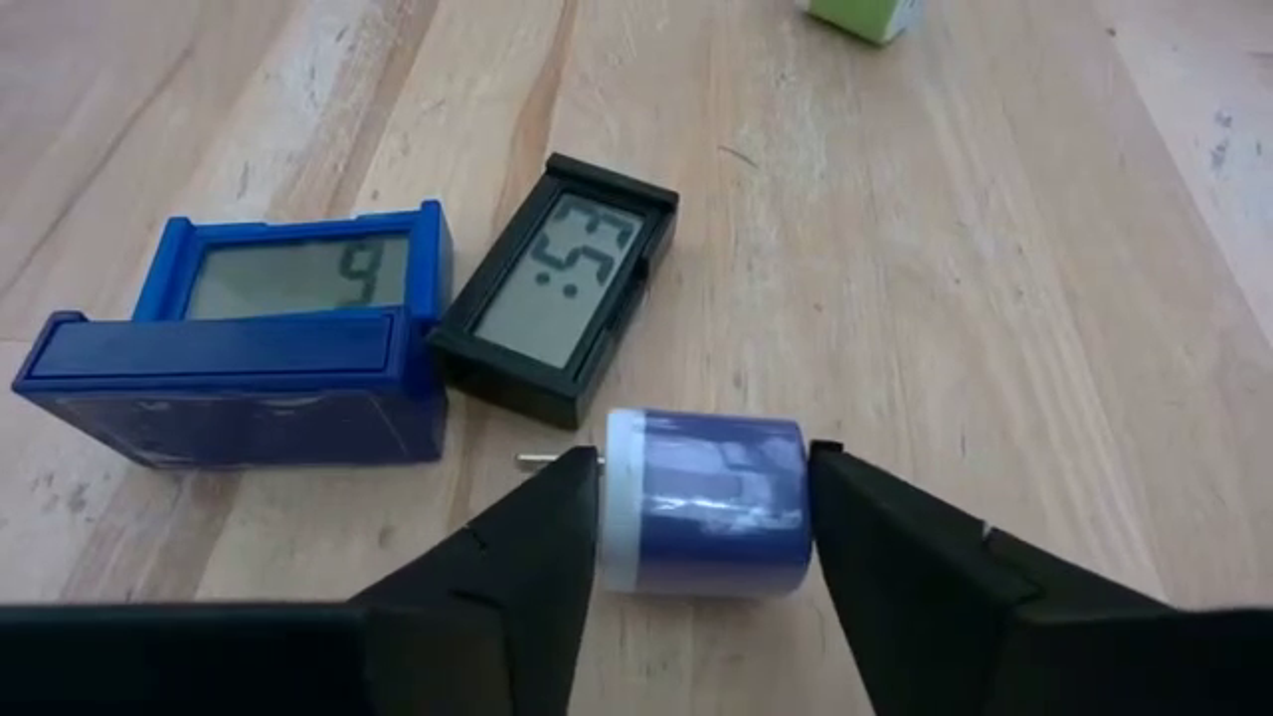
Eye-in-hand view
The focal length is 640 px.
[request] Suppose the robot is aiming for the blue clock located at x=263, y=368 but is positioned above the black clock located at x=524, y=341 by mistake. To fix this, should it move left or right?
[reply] left
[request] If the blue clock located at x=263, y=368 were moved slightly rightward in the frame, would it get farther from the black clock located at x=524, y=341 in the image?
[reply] no
